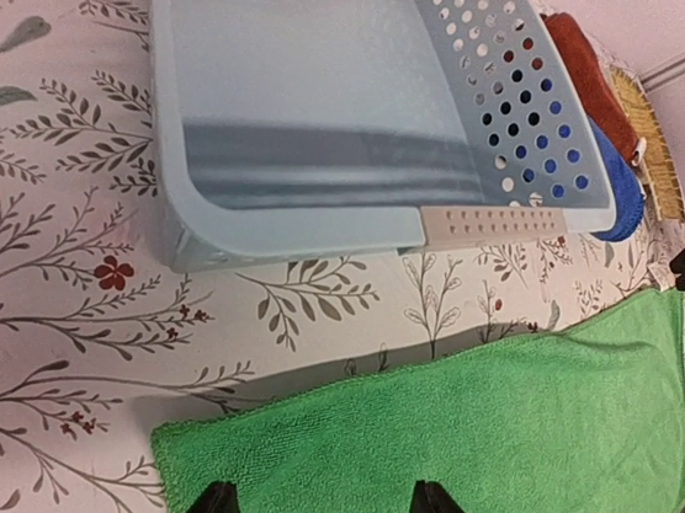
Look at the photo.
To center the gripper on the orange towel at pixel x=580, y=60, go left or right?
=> Right.
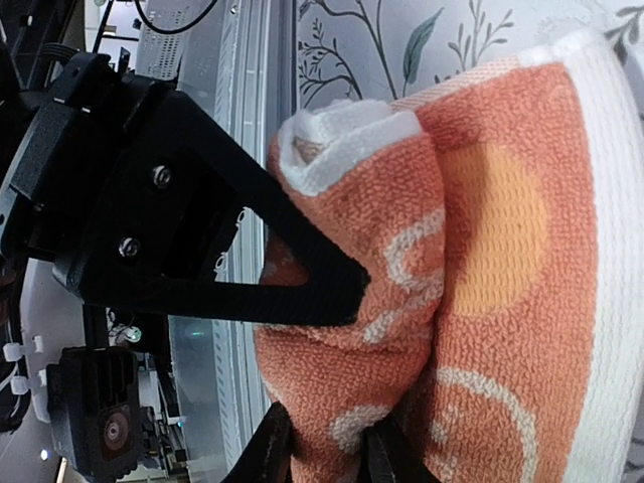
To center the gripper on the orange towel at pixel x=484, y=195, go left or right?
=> Right.
